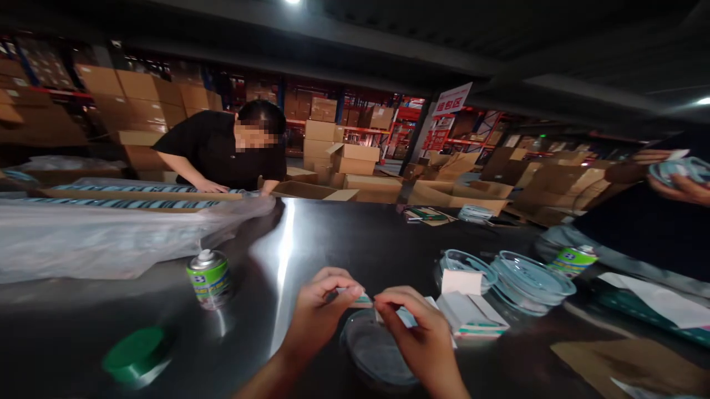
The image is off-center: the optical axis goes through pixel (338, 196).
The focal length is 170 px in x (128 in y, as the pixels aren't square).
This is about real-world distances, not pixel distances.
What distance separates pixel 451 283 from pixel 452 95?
15.840 ft

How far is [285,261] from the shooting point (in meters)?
3.07

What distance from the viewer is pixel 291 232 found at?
11.524 ft

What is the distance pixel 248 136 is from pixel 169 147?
1.141ft

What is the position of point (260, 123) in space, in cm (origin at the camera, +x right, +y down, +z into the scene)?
(-30.5, -37.9, 68.7)

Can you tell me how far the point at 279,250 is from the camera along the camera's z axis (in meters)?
3.17

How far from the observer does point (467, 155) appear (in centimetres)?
380.3

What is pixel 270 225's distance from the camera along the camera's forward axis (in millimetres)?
817

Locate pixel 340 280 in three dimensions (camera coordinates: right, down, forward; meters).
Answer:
(0.004, 0.151, 0.235)

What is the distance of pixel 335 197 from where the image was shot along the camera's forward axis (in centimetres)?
178.8

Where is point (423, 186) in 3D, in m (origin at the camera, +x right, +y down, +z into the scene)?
(0.879, -0.131, 1.808)

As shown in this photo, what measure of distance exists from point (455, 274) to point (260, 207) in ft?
2.38

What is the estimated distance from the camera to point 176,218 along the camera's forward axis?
504 millimetres

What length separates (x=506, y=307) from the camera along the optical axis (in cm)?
50.1

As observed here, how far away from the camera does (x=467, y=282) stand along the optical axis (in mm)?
448

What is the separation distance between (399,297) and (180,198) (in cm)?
87.3
